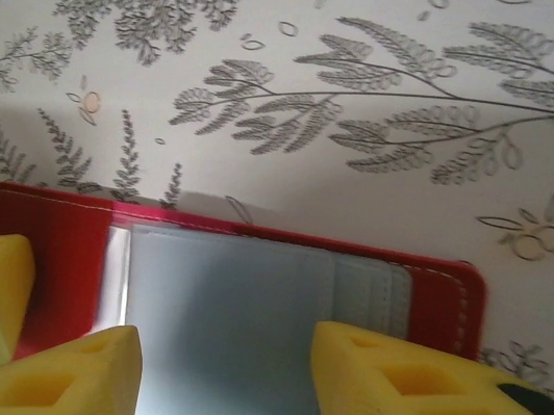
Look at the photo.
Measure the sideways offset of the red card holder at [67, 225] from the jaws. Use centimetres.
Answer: left: 5.5 cm
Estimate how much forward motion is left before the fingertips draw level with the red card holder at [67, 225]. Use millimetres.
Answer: 52 mm
